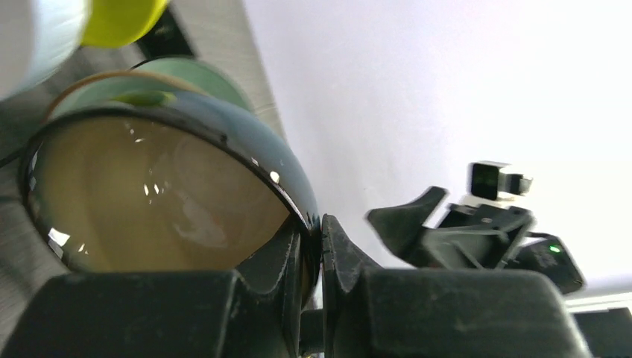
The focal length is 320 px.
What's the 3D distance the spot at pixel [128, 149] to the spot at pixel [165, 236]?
About 2.0in
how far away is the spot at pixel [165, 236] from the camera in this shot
About 6.6in
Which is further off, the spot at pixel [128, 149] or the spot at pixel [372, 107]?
The spot at pixel [372, 107]
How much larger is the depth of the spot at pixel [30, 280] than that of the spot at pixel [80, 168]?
About 1.6in
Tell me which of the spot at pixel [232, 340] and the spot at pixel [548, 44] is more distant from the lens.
The spot at pixel [548, 44]
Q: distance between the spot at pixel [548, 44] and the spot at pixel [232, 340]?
About 30.4in
